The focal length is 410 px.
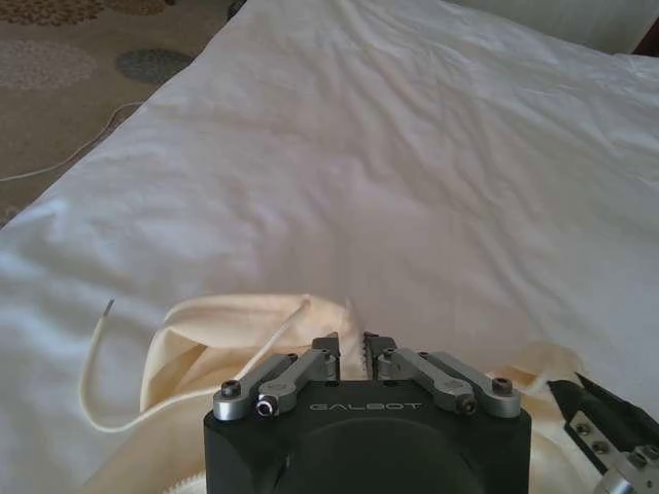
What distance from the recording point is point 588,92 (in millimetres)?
922

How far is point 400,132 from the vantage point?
595 mm

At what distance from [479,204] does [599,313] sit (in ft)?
0.59

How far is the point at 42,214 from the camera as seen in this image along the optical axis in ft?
1.26

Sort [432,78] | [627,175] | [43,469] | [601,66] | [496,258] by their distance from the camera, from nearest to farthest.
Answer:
[43,469] → [496,258] → [627,175] → [432,78] → [601,66]

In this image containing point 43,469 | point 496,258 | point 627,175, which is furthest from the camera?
point 627,175

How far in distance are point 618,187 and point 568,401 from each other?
1.779 feet

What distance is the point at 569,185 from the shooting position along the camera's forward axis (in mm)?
595

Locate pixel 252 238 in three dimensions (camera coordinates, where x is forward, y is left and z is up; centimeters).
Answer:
(40.2, 7.8, 1.4)

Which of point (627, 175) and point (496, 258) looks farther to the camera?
point (627, 175)

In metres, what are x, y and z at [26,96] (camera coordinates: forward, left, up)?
(1.516, 1.153, 0.588)

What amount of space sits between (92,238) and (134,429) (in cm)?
18.9

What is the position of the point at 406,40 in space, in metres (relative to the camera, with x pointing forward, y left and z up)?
(0.882, -0.162, 0.462)

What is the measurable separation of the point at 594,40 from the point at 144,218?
3.50m

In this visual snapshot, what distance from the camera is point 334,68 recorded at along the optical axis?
714mm

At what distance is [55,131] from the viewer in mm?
1415

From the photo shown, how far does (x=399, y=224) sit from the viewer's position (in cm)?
45.3

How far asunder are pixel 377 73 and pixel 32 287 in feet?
2.08

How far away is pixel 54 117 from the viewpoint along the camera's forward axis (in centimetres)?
146.2

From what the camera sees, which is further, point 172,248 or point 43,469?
point 172,248

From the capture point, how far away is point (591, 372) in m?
0.39

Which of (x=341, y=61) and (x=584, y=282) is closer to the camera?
(x=584, y=282)

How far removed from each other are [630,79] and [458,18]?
19.25 inches
